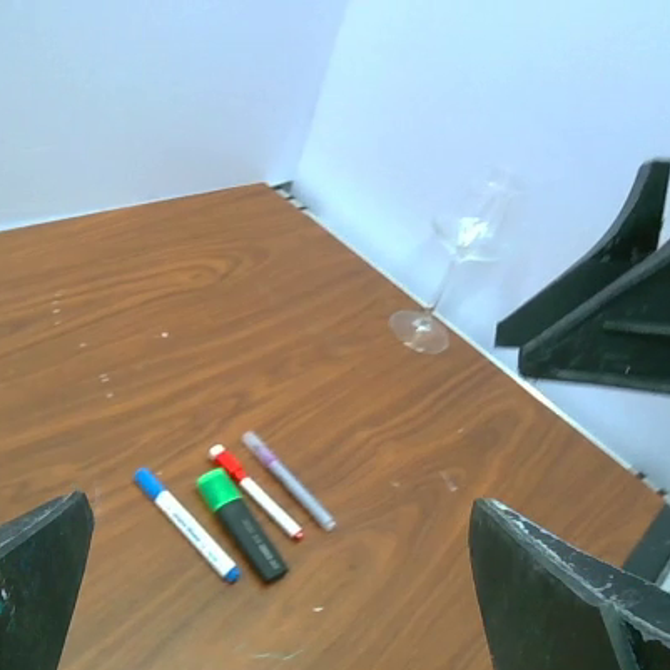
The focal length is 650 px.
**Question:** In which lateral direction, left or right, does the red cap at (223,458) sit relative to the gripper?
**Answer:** Left.

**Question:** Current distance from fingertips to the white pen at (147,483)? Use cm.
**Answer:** Approximately 41.3cm.

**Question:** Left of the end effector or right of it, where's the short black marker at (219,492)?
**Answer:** Left.

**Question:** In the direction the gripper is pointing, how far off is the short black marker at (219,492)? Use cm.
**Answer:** Approximately 22.8cm.

